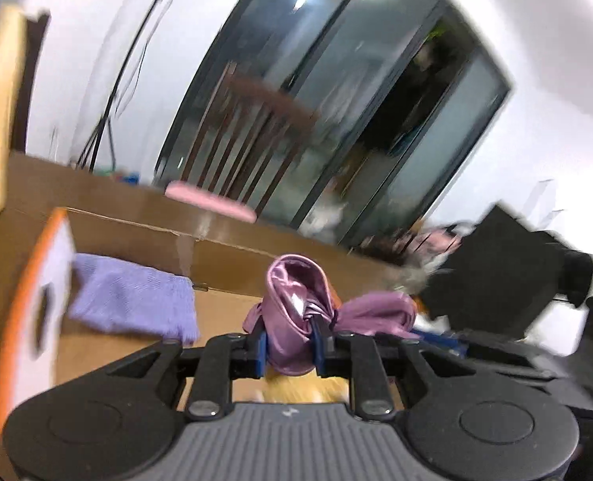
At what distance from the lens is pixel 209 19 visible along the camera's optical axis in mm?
1223

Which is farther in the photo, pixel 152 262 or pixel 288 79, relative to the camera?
pixel 288 79

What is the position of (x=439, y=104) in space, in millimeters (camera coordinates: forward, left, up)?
(2015, -1159, 1116)

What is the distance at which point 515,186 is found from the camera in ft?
7.201

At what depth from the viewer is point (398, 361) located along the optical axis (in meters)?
0.088

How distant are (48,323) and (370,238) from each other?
2616mm

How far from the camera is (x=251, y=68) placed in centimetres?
159.1

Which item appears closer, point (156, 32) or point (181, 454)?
point (181, 454)

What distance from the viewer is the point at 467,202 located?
8.171 ft

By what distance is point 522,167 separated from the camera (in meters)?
2.135

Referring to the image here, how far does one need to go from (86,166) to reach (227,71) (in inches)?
42.08

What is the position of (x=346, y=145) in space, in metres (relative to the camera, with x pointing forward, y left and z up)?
(2.062, -0.362, 0.694)

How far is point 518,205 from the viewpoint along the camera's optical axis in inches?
86.92

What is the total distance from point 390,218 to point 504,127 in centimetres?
151.1

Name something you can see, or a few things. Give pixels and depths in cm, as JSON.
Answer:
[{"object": "cardboard box", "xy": [143, 239], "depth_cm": 28.7}]

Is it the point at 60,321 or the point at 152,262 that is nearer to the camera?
the point at 60,321

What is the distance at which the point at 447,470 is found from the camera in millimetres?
35

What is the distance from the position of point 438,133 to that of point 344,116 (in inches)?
35.14
